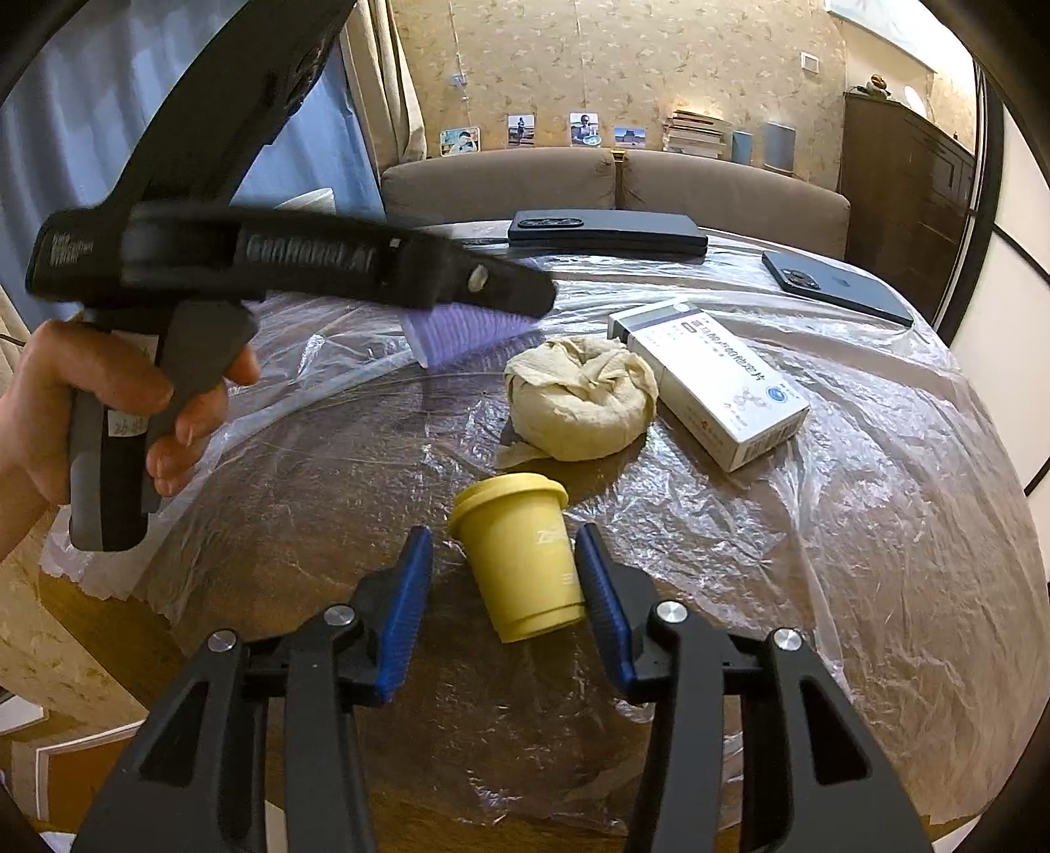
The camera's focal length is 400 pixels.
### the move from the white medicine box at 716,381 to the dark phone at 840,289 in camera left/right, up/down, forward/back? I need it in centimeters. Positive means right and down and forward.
[17.6, -9.6, 7.2]

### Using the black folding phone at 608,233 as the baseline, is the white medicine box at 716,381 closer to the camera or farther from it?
closer

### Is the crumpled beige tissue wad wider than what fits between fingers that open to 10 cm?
no

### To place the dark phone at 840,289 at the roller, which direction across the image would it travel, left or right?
left

